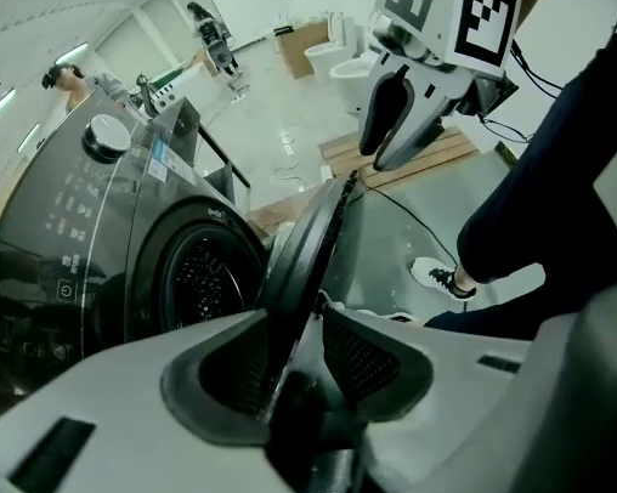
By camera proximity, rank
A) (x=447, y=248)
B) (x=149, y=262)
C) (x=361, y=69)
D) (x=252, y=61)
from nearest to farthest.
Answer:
(x=149, y=262)
(x=447, y=248)
(x=361, y=69)
(x=252, y=61)

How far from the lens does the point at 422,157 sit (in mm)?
937

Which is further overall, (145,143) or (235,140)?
(235,140)

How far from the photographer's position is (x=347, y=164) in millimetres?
1100

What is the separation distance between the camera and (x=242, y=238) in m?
0.48

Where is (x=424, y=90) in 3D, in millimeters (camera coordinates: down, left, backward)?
(-117, -94, -100)

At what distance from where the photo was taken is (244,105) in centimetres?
189.8

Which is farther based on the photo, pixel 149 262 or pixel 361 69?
pixel 361 69

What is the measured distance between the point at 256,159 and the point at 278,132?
37.1cm

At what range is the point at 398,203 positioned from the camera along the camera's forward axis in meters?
0.83

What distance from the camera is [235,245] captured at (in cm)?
44.9

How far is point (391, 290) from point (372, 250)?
186mm

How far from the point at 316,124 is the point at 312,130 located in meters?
0.09

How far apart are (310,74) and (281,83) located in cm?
42.2

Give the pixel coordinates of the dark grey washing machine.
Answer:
[84, 244]

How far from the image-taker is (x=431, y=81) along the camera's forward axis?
92 mm

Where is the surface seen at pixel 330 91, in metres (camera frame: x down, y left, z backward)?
(-1.698, -0.288, -1.610)

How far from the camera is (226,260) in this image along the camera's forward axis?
48.0cm
